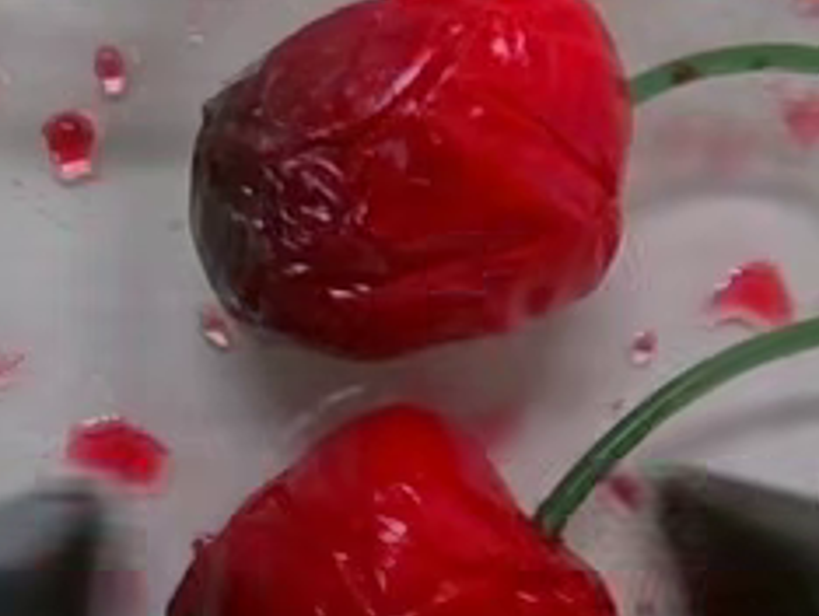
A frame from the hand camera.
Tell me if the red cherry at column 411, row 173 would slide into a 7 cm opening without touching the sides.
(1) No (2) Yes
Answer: 2
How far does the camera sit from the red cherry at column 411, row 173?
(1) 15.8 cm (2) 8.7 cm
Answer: 2
